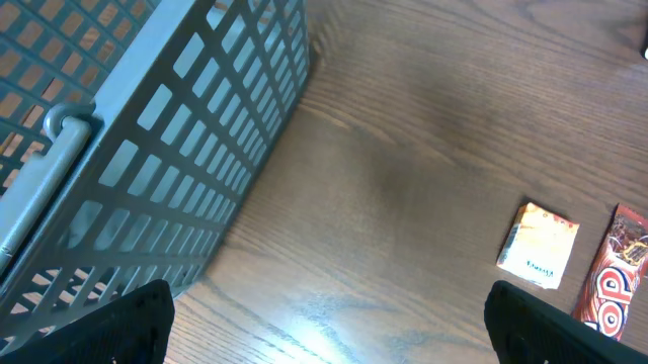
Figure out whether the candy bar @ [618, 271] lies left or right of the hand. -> right
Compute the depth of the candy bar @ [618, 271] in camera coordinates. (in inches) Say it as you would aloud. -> thirteen inches
